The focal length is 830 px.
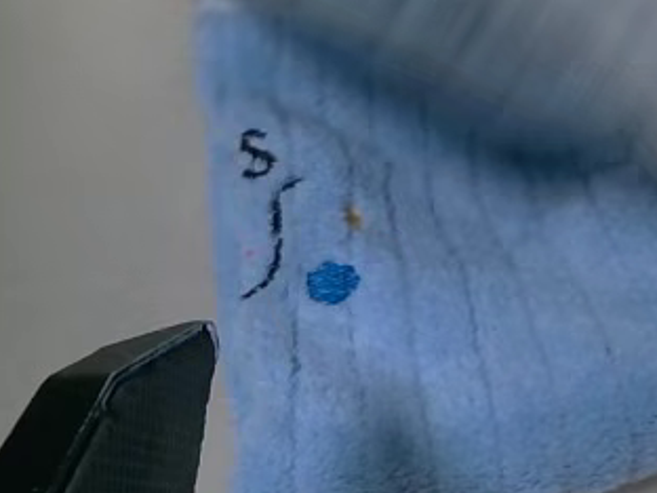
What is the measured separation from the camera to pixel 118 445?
0.073 metres

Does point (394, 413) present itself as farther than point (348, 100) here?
No

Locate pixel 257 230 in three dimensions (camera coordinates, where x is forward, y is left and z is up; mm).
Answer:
(194, 16, 3)

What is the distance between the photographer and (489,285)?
7.29 inches

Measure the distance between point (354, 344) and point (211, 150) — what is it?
0.221 ft

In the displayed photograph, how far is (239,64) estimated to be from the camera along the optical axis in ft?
0.752

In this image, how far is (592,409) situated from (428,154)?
0.081 metres

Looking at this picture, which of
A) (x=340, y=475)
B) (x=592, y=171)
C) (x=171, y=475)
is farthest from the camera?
(x=592, y=171)

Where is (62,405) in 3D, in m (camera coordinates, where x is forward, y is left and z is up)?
(0.074, 0.023, -0.014)

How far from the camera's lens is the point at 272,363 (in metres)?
0.171

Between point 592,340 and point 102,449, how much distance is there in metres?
0.128

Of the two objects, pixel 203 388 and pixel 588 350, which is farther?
pixel 588 350

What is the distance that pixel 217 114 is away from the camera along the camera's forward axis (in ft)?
0.718

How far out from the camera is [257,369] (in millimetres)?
171

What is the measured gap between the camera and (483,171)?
0.210 metres

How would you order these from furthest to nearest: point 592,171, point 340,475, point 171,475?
point 592,171 > point 340,475 > point 171,475

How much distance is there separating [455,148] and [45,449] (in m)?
0.162

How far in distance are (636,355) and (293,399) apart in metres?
0.073

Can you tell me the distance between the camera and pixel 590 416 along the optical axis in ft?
0.529

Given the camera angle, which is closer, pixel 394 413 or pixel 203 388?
pixel 203 388

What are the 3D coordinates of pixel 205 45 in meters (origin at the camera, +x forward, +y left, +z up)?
(0.235, 0.033, 0.055)

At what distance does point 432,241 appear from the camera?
7.62 inches
